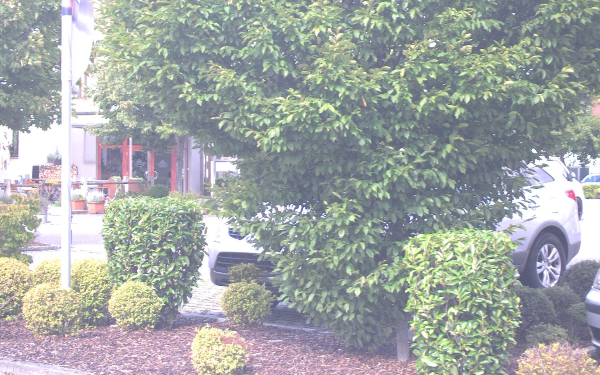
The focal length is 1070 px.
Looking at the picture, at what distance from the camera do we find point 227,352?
7.02 meters

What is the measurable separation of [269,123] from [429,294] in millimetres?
1364

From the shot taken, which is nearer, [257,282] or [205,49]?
[205,49]

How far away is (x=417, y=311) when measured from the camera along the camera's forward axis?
631cm

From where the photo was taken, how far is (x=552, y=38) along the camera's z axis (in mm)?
6370

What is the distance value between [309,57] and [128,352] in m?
3.41

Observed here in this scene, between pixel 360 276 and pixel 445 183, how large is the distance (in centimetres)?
78

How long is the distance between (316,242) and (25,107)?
13.1 m

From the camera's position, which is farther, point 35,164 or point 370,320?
point 35,164

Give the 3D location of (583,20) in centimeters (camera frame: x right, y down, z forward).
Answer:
(165, -94, 620)

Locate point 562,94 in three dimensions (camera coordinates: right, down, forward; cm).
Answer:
(159, -53, 643)

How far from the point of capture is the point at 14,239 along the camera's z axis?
11.8m

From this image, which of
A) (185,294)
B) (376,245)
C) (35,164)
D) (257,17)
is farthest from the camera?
(35,164)

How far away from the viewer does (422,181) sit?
644 centimetres

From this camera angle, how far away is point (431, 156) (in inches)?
251

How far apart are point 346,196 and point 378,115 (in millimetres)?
729

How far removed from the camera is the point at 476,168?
656 cm

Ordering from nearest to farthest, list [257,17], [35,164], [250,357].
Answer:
[257,17] → [250,357] → [35,164]

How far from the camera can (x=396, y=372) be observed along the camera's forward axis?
7.04 m

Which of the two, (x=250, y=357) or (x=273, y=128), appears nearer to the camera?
(x=273, y=128)

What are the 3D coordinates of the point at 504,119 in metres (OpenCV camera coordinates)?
(1.33, -0.41, 6.91)

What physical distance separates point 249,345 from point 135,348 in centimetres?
147

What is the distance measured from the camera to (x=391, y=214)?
21.4ft
